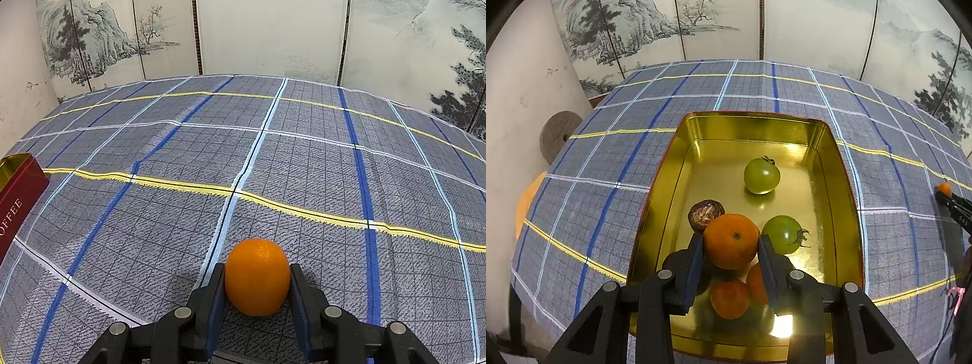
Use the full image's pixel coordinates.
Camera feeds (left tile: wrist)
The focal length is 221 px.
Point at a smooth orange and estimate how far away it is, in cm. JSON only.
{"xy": [257, 277], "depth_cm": 9.7}
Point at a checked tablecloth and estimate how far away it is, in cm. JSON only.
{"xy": [293, 170], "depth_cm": 18.6}
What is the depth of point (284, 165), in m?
0.19
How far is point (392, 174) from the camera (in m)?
0.19
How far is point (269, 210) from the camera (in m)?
0.16
